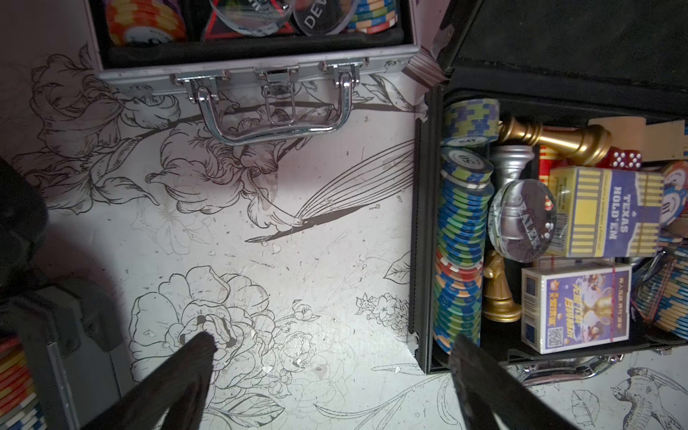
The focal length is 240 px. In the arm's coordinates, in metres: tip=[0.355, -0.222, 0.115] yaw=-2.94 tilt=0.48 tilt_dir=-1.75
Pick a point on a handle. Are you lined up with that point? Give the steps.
Handle: pixel (297, 129)
Spot straight below the gripper: (308, 273)
Gap right in the picture ~ -0.008 m
Gap up in the picture ~ 0.105 m
Picture right, in the arm's axes = (cos(yaw), sin(yaw)) = (cos(-2.94), sin(-2.94)) = (-0.980, -0.200)
Picture up, in the arm's axes = (-sin(yaw), cos(yaw)) = (0.200, -0.980)
Move = gap right * picture right + gap up * picture up = -0.008 * (-0.980, -0.200) + 0.105 * (0.200, -0.980) = (0.029, -0.101) m
New position = tip + move = (0.355, -0.222) + (0.029, -0.101) = (0.384, -0.323) m
Length of the move = sqrt(0.029**2 + (-0.101)**2) = 0.105 m
Lined up (within 0.02 m)? 0.105 >= 0.02, so no
